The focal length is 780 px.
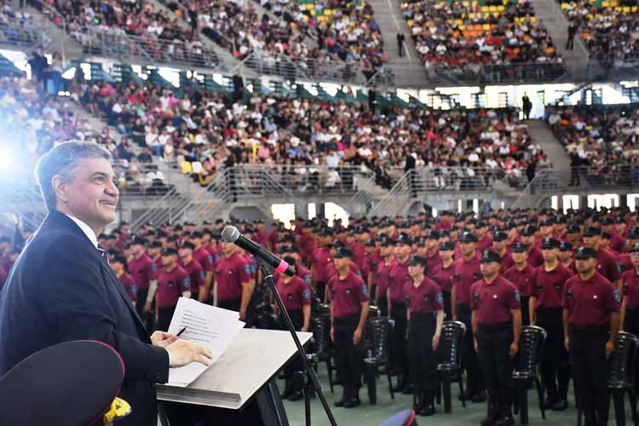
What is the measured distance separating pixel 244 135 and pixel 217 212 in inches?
202

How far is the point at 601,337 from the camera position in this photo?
716 cm

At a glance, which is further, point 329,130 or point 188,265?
point 329,130

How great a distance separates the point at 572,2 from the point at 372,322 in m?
35.6

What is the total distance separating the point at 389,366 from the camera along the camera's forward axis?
912 centimetres

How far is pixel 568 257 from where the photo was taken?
880 cm

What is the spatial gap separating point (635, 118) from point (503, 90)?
652 centimetres

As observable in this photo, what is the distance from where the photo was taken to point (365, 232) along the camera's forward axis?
14516 mm

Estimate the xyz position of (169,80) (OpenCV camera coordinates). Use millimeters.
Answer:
(-4969, -4403, 26078)

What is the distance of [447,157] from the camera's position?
2917 cm

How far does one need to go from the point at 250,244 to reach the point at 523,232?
9.96 meters

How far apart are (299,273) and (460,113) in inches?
1023

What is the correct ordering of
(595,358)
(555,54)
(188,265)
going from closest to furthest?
(595,358)
(188,265)
(555,54)

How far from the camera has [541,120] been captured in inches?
1375

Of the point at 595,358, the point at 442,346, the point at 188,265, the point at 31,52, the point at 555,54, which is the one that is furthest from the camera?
the point at 555,54

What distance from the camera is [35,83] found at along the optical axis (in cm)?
1991

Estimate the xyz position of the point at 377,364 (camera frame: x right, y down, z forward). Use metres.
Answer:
(0.65, 1.67, 8.68)

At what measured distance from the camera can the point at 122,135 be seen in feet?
66.6

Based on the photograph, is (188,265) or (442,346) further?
(188,265)

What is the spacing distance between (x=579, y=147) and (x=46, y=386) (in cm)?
3146

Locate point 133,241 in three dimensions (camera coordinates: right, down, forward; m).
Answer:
(-2.95, 0.45, 12.43)

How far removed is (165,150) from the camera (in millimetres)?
20438

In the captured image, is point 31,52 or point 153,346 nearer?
point 153,346
